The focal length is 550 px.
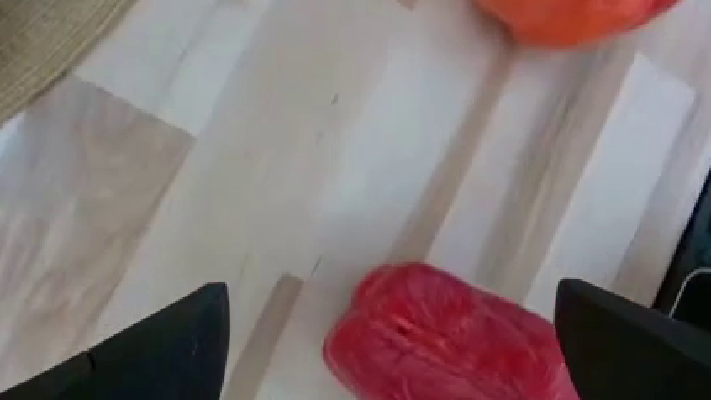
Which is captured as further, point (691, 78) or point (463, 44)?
point (691, 78)

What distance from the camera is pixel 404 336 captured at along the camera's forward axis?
0.484 feet

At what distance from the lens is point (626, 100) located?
8.47 inches

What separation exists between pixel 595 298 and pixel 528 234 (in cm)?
11.1

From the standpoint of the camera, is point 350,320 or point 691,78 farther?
point 691,78

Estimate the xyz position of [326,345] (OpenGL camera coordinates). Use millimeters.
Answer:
(-9, -44, -164)

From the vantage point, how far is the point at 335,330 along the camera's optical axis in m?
0.161

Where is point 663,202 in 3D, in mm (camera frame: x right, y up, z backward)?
(124, -1, -221)

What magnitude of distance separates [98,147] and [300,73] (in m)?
0.067

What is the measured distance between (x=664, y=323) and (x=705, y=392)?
1.7 cm

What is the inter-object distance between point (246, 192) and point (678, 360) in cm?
13.1

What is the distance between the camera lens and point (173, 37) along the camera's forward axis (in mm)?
169

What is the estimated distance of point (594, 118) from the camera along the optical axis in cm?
21.1

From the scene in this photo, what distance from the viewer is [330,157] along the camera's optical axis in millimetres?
183

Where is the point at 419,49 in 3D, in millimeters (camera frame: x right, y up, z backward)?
(22, 52, -191)

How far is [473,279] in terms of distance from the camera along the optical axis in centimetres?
19.8

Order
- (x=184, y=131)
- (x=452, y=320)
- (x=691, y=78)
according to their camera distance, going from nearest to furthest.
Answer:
(x=452, y=320)
(x=184, y=131)
(x=691, y=78)

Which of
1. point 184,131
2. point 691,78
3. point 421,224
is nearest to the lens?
point 184,131

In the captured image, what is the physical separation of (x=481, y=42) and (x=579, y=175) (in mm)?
63

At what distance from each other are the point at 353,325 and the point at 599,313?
7.9 centimetres

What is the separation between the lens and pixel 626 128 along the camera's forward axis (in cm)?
21.5

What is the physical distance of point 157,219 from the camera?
6.60 inches
